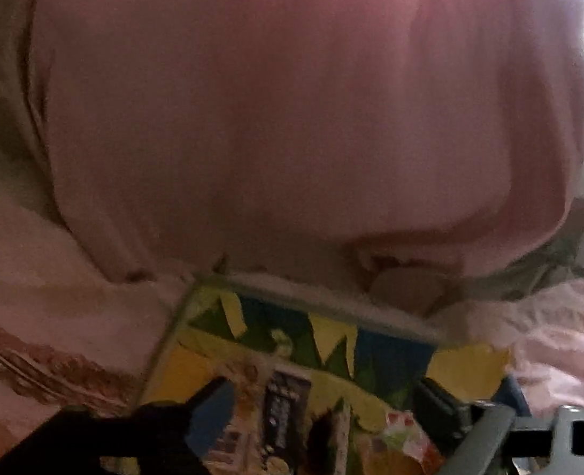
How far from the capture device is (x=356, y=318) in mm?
412

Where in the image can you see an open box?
[320, 300]

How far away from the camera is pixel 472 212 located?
0.538 metres

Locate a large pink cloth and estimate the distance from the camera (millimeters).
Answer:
(293, 104), 509 millimeters

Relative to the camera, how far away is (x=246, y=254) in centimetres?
59.1

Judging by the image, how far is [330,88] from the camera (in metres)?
0.493

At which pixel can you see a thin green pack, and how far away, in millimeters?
(341,431), 256 millimeters

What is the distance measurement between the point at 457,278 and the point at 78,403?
1.628 ft

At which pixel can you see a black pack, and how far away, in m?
[287, 399], 0.301 m

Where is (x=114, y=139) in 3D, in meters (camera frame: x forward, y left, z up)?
(0.473, 0.232, 0.132)

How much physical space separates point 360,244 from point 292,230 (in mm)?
108

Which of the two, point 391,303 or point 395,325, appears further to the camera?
point 391,303

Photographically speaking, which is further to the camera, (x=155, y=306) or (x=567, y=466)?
(x=155, y=306)

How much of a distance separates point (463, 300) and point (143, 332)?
1.621 feet

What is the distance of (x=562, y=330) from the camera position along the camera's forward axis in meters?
0.432

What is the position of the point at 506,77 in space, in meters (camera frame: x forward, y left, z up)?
(0.477, -0.299, 0.240)

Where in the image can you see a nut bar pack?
[245, 399]

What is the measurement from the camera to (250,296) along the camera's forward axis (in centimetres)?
40.0

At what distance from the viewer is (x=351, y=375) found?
363mm

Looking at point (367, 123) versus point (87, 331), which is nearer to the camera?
point (87, 331)

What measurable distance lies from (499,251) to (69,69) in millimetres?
631

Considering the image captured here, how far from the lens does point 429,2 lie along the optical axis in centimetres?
44.4
